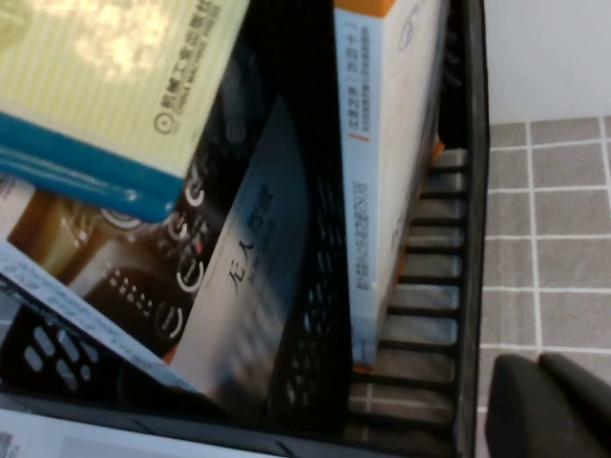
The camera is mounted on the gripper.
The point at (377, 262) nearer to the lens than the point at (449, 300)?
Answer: yep
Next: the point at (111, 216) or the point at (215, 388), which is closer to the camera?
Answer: the point at (111, 216)
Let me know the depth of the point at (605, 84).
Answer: 40.8 centimetres
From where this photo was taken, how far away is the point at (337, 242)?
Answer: 37.3 centimetres
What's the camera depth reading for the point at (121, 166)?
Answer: 17.5 centimetres
